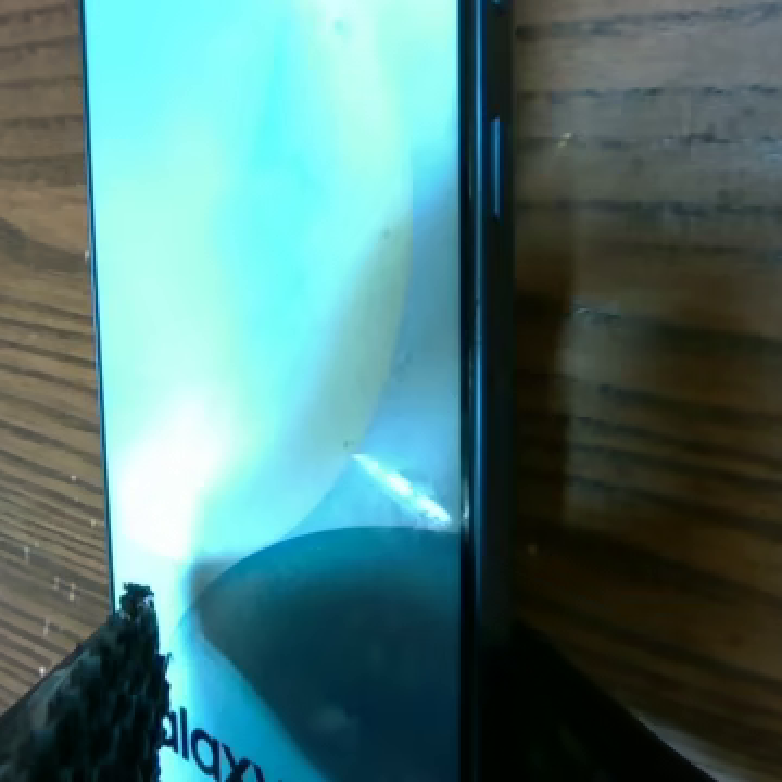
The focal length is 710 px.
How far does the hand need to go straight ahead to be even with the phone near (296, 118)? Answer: Close to 3.0 cm.
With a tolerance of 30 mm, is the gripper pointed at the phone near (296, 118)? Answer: No.
